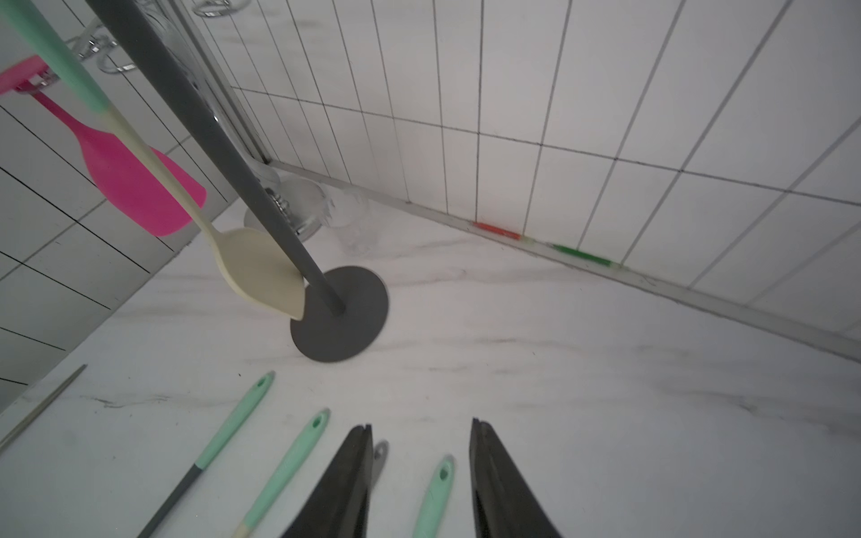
the grey shaft at (175,86) height off gripper centerline, wrist view: Up 99 mm.
tool tip to the grey shaft at (175,86) along axis: 148 mm.
fingertips to the lettered mint handle at (255,393) along approach axis: 202 mm.
